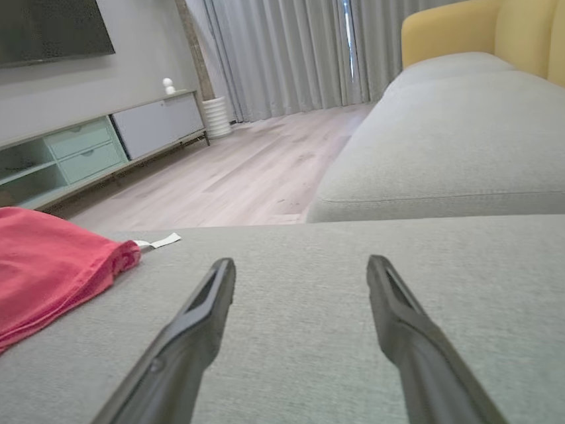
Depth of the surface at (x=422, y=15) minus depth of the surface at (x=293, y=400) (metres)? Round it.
Just about 2.1 metres.

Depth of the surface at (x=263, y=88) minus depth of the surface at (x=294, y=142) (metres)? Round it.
Just about 1.3 metres.

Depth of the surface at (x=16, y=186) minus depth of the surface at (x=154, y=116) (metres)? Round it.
Just about -0.6 metres.

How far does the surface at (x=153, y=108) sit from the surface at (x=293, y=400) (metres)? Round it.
They're about 2.7 metres apart.

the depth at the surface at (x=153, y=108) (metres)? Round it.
Close to 2.5 metres.

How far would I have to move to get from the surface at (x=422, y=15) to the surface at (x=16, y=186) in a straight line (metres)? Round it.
approx 2.8 metres

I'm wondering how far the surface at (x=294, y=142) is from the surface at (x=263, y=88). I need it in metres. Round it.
Looks like 1.6 metres.

